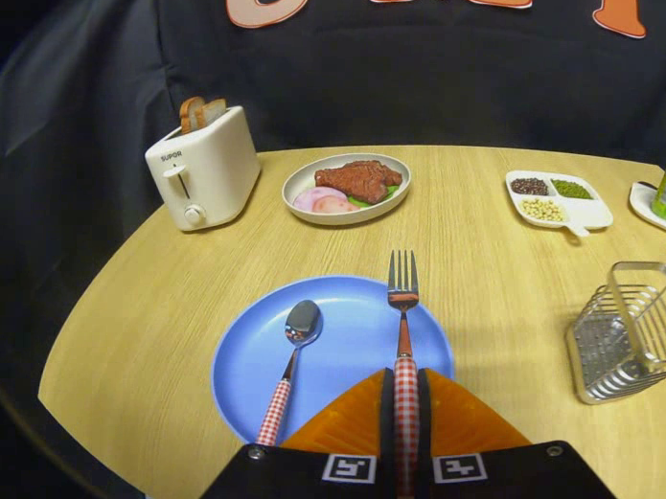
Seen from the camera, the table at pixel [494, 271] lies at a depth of 31 centimetres.
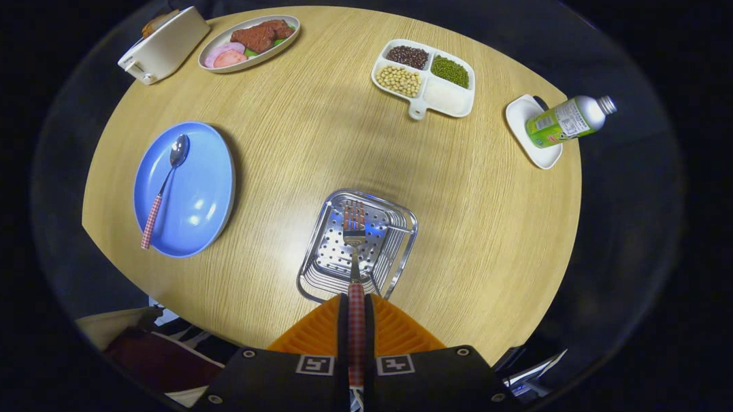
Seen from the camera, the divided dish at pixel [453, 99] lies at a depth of 26 centimetres.
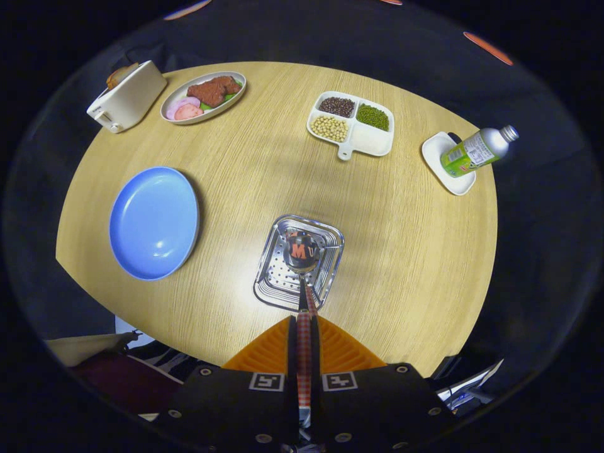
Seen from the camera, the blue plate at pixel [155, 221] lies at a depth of 28 centimetres.
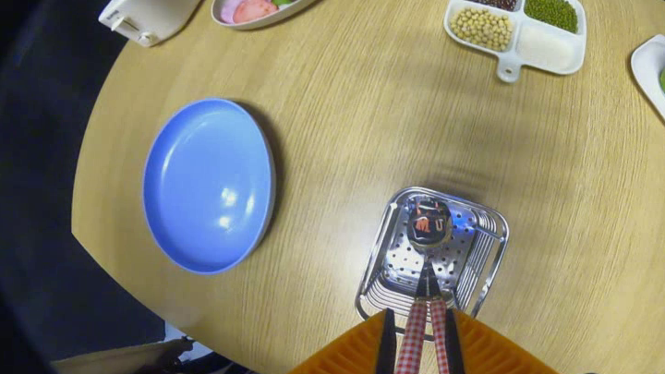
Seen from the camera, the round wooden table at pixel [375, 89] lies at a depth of 28 centimetres.
